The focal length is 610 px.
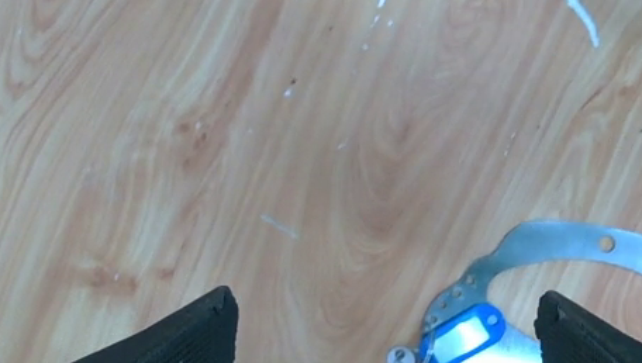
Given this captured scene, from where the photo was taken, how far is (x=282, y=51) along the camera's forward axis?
0.331 metres

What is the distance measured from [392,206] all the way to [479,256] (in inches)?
2.10

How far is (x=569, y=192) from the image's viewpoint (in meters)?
0.310

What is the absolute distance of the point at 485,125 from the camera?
31.7 cm

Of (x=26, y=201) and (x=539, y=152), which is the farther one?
(x=26, y=201)

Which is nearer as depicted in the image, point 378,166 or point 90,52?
point 378,166

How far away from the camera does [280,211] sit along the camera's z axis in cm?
32.7

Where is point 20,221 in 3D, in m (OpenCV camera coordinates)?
(-0.160, 0.022, 0.343)

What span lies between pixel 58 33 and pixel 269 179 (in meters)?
0.138

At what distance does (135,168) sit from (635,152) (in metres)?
0.266

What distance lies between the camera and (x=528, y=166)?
31.3 centimetres

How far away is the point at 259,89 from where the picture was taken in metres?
0.332

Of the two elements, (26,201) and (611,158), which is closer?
(611,158)

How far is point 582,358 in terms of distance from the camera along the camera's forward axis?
0.106 m

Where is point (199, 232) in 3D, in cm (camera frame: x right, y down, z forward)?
(-6.4, 2.8, 33.1)

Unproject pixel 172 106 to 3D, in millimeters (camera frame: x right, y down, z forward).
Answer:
(-78, -40, 336)

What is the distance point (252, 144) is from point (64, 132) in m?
0.102

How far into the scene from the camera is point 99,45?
1.124 feet

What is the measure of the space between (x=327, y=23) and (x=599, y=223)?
179 mm

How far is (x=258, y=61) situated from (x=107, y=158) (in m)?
0.096

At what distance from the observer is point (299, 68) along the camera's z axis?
1.082 ft
